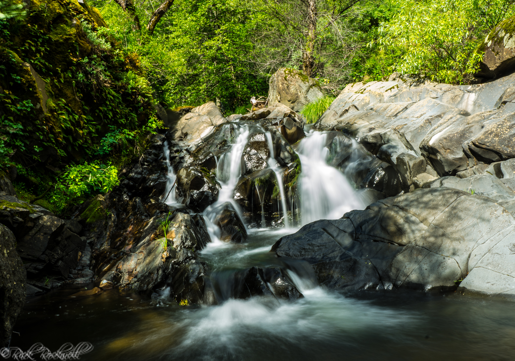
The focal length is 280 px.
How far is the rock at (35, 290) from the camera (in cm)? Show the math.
Edges: (26, 283), (43, 291)
Real size ≈ 34.8 cm
Apparent size = √((43 − 26)² + (291 − 283)²) = 19 px
Depth = focal length × real size / apparent size = 280 × 34.8 / 19 = 512.8 cm
